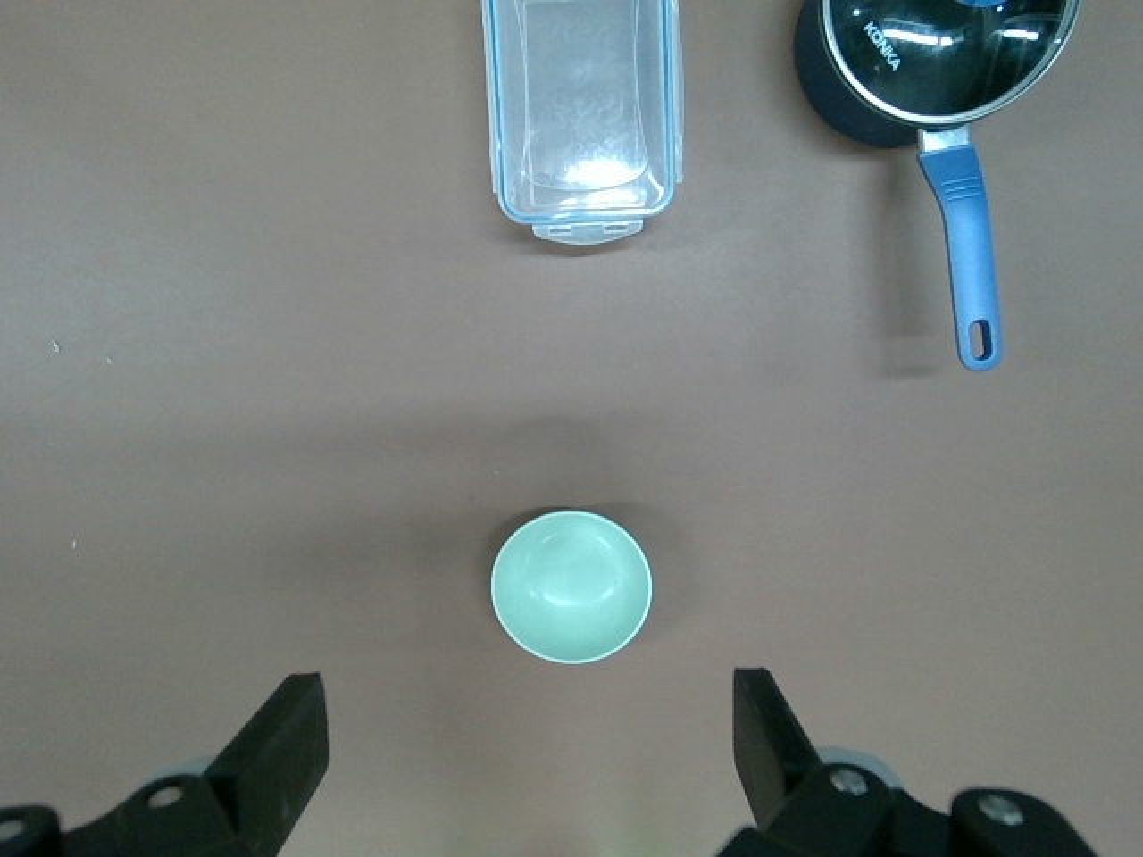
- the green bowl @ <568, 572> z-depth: 62 cm
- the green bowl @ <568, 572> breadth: 14 cm
